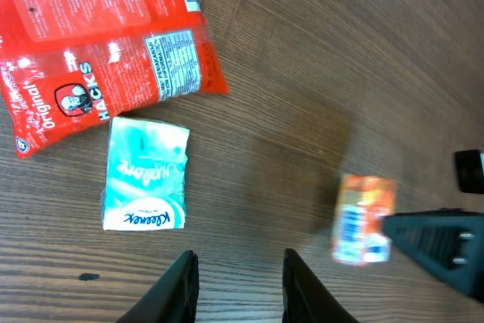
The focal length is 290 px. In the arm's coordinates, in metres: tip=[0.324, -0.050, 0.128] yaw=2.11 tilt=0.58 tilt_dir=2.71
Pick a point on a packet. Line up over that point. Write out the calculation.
Packet: at (143, 193)
Spot straight below the gripper: (158, 192)
Offset right in the image ≈ -0.010 m
Offset up in the image ≈ 0.001 m
Image right, in the arm's axes = (cos(yaw), sin(yaw)) = (cos(2.11), sin(2.11)) = (-0.513, 0.858)
Image up, in the arm's axes = (-sin(yaw), cos(yaw)) = (-0.858, -0.513)
Move = offset right × image right + offset up × image up = -0.010 × (-0.513, 0.858) + 0.001 × (-0.858, -0.513) = (0.004, -0.009) m
Goal = tip + move = (0.324, -0.050) + (0.004, -0.009) = (0.328, -0.059) m
Distance to move = √(0.004² + (-0.009)²) = 0.010 m
Already lined up (within 0.02 m)? 0.010 < 0.02, so yes
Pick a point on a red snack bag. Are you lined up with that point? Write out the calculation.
Red snack bag: at (91, 58)
Spot straight below the gripper: (158, 192)
Offset right in the image ≈ -0.036 m
Offset up in the image ≈ 0.081 m
Image right, in the arm's axes = (cos(yaw), sin(yaw)) = (cos(2.11), sin(2.11)) = (-0.513, 0.858)
Image up, in the arm's axes = (-sin(yaw), cos(yaw)) = (-0.858, -0.513)
Move = offset right × image right + offset up × image up = -0.036 × (-0.513, 0.858) + 0.081 × (-0.858, -0.513) = (-0.051, -0.072) m
Goal = tip + move = (0.324, -0.050) + (-0.051, -0.072) = (0.273, -0.122) m
Distance to move = √((-0.051)² + (-0.072)²) = 0.088 m
Lined up (within 0.02 m)? 0.088 ≥ 0.02, so no
